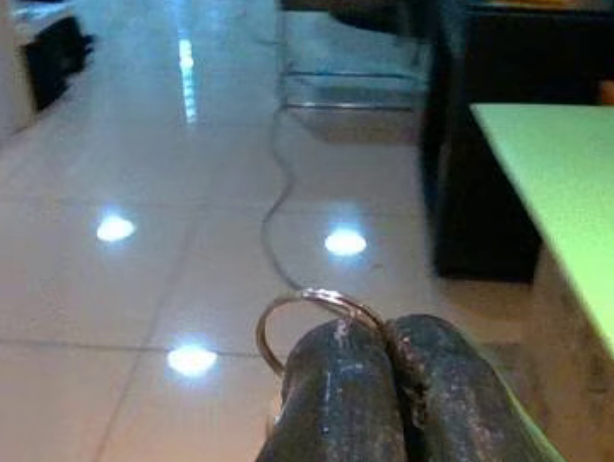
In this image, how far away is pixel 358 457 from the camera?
6.2 cm

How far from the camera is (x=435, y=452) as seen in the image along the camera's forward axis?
2.58 inches

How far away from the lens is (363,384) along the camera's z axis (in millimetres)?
72

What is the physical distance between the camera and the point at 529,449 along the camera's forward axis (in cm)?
6.4

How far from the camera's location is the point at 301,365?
3.20 inches

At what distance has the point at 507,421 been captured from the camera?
6.7cm
